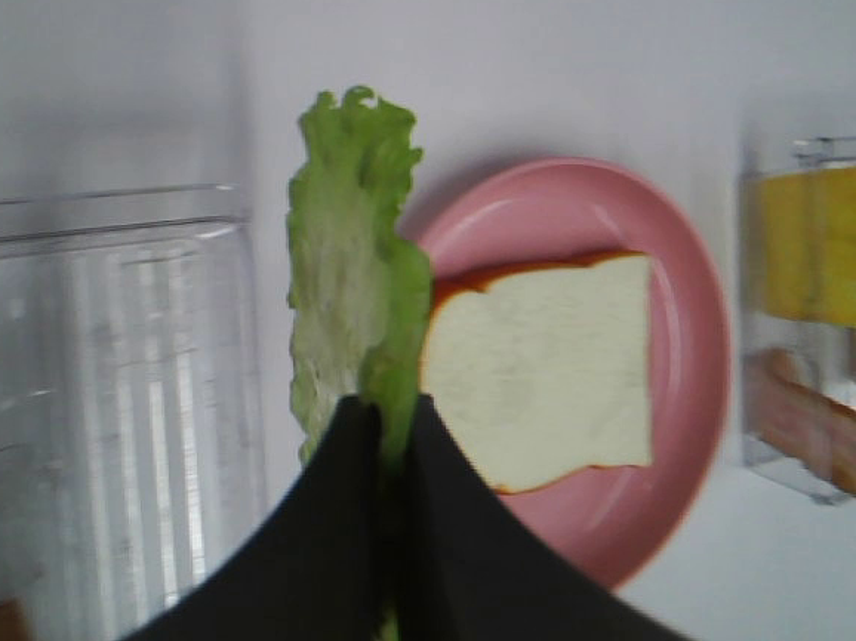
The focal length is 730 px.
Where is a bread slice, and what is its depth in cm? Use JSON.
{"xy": [535, 360], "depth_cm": 33.1}
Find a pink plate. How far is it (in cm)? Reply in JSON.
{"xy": [548, 209], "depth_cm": 35.4}
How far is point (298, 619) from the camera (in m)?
0.062
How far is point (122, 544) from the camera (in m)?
0.277
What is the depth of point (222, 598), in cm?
6.6
